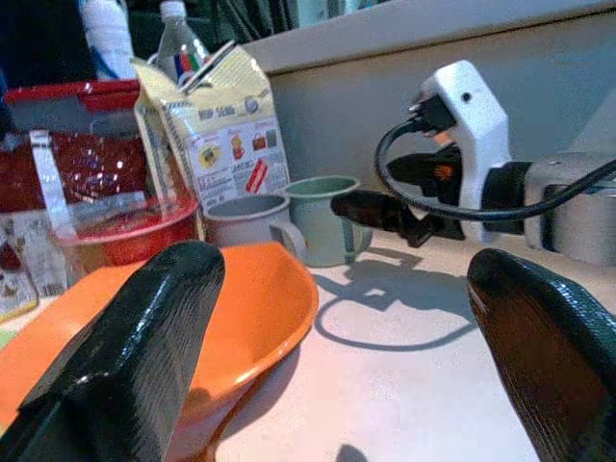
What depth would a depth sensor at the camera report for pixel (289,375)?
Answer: 25.4 centimetres
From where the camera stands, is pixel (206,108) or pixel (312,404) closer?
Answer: pixel (312,404)
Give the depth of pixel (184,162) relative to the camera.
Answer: 39.5 centimetres
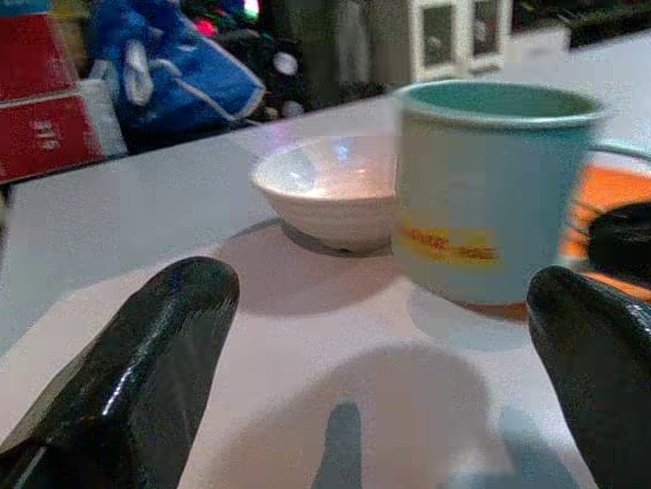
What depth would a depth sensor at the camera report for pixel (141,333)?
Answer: 6.8 centimetres
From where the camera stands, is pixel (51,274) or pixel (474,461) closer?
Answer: pixel (474,461)
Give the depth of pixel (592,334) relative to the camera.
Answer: 7.5 centimetres
